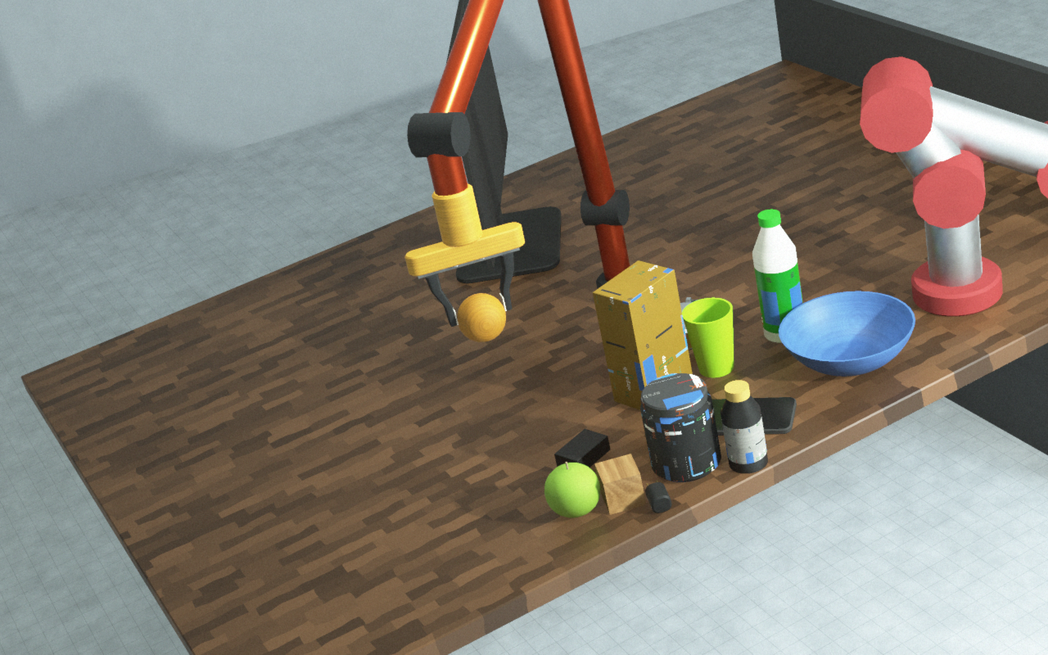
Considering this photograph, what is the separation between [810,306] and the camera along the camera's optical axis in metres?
2.318

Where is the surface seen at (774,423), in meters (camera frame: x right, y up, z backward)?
(0.323, -0.124, -2.160)

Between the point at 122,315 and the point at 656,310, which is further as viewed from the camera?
the point at 122,315

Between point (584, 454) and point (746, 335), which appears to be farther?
point (746, 335)

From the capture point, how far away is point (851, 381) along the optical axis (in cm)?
222.4

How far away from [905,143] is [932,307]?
0.830 feet

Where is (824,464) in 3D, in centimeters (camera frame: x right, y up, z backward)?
(55.8, -25.4, -309.9)

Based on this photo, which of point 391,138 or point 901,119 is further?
point 391,138

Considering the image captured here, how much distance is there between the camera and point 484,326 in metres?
2.059

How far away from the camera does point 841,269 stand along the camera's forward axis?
2.486m

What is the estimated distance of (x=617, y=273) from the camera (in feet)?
8.218

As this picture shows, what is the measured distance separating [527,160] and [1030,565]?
2.163 m

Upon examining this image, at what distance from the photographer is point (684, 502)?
2.066m

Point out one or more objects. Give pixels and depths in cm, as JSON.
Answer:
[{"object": "block", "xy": [621, 484], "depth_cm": 205.6}, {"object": "bottle", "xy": [743, 429], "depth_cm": 205.8}]

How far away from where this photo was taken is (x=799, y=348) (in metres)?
2.282

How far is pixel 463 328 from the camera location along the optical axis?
207.0cm

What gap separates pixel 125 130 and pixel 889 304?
3.205 meters

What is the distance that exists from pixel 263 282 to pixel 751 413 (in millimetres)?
1080
